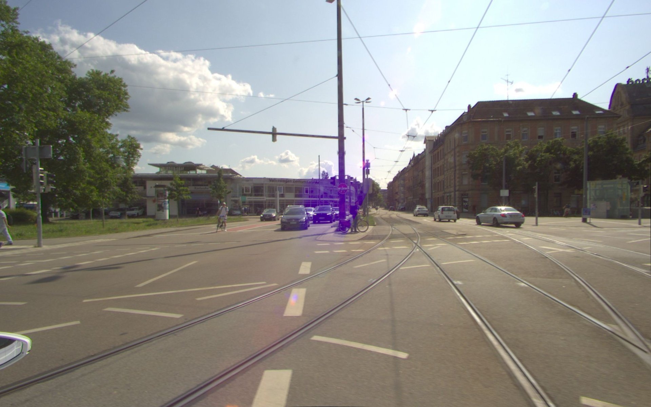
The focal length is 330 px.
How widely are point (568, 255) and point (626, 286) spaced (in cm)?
425

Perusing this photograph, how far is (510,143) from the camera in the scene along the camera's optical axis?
4939 cm

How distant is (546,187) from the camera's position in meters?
48.7

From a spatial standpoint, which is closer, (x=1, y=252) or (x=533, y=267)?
(x=533, y=267)

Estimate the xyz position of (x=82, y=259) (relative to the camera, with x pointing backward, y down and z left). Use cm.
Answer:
(-995, 143, 727)

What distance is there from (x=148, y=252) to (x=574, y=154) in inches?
2308

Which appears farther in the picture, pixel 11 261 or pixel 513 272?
pixel 11 261

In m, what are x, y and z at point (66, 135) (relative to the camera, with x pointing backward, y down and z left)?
(-36.97, -7.88, 28.80)

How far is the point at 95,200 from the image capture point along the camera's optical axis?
3981 centimetres

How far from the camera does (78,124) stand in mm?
32877

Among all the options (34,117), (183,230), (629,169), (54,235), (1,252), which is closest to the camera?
(1,252)

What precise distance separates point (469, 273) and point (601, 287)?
2.30m

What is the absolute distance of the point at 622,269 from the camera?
7924 mm

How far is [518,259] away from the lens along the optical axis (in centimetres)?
951

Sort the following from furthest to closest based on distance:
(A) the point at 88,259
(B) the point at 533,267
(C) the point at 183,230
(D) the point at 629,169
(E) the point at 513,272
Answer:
(D) the point at 629,169 → (C) the point at 183,230 → (A) the point at 88,259 → (B) the point at 533,267 → (E) the point at 513,272

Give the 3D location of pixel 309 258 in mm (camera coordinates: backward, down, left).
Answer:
(-9640, 1359, 480)

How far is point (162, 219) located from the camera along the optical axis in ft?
107

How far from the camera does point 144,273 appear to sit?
7430mm

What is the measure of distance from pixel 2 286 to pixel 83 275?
4.19ft

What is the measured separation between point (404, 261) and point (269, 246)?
527 cm

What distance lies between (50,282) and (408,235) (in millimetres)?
14264

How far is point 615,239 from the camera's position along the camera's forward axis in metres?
14.9

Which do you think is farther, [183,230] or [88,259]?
[183,230]
